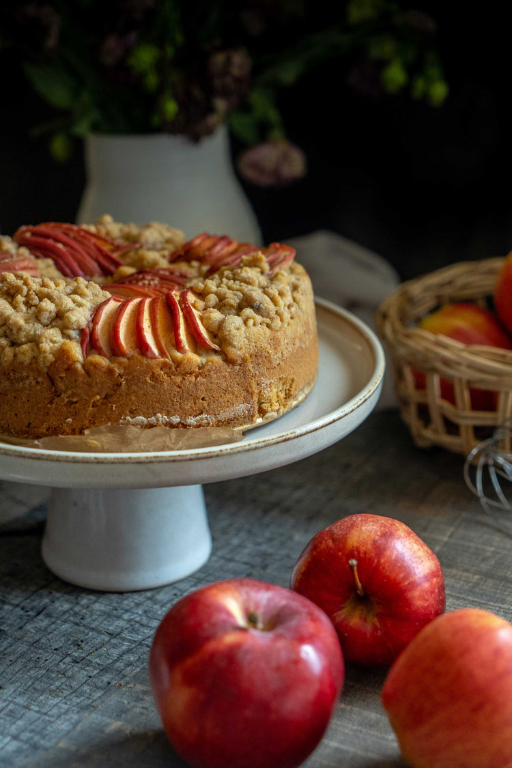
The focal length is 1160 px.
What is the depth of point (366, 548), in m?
0.583
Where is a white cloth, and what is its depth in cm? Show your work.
Position in the image: (349, 282)
Edges: (320, 231), (395, 405)
Span in the image = sqrt((395 - 320)^2 + (405 - 231)^2) = 189 px
Physical span ≈ 15.5 cm
Depth = focal length * physical span / span in the image = 1160 * 15.5 / 189 = 95.1 cm
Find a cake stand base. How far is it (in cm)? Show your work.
Position in the image: (125, 536)
Edges: (43, 541), (209, 532)
Span in the image = sqrt((209 - 43)^2 + (541 - 532)^2) = 166 px
Physical span ≈ 9.5 cm
Depth = focal length * physical span / span in the image = 1160 * 9.5 / 166 = 66.4 cm
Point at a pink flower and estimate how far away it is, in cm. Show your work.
Position in the image: (272, 164)
Edges: (237, 166), (306, 161)
Span in the image = sqrt((306 - 237)^2 + (166 - 161)^2) = 69 px
Physical span ≈ 5.2 cm
Depth = focal length * physical span / span in the image = 1160 * 5.2 / 69 = 87.4 cm
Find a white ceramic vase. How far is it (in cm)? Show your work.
Position in the image: (166, 183)
Edges: (85, 166), (250, 203)
Span in the image = sqrt((250 - 85)^2 + (203 - 166)^2) = 169 px
Physical span ≈ 12.2 cm
Depth = focal length * physical span / span in the image = 1160 * 12.2 / 169 = 83.7 cm
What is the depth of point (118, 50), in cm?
77.2
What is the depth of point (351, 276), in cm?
94.9
